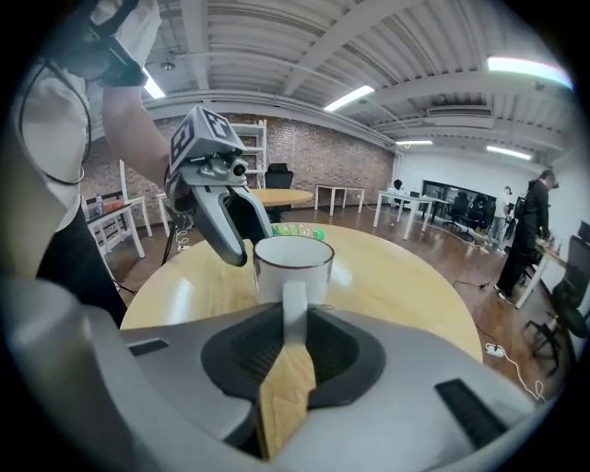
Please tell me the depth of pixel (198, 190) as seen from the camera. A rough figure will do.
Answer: Pixel (198, 190) sits about 5 inches away.
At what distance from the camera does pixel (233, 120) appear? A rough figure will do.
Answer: Its depth is about 92 inches.
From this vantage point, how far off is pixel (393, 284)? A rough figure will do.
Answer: 8 inches or so.
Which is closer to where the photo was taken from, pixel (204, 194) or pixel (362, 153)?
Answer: That would be pixel (204, 194).
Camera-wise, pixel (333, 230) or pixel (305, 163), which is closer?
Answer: Looks like pixel (333, 230).
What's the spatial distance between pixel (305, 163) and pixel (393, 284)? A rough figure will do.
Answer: Around 145 inches.
